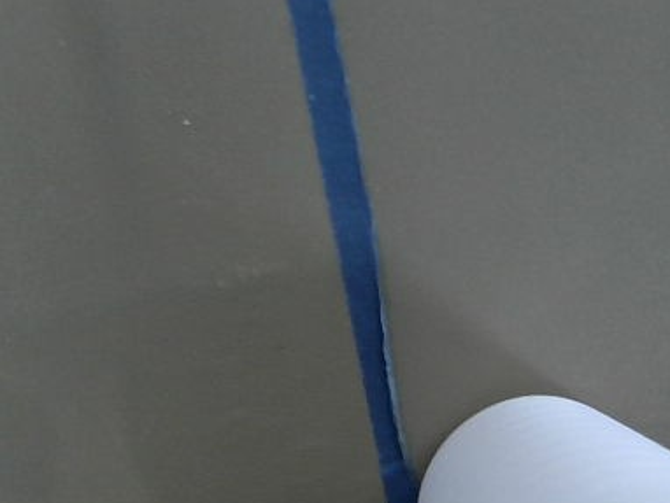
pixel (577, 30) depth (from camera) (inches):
8
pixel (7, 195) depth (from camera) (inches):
7
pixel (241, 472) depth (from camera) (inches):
8
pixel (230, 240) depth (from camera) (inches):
8
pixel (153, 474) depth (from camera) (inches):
8
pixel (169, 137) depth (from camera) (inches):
7
